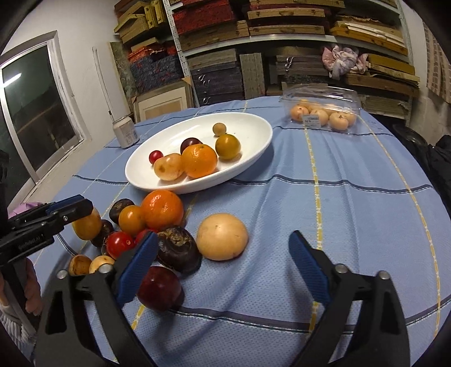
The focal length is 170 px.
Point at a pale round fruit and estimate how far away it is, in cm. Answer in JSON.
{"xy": [223, 237], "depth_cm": 13.9}
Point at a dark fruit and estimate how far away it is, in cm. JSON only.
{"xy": [160, 289], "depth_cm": 10.7}
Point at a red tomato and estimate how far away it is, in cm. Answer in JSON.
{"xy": [119, 242], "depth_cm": 14.0}
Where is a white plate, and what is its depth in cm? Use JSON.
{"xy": [252, 130], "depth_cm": 30.6}
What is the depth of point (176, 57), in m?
1.133
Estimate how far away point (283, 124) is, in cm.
34.0
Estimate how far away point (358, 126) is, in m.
0.276
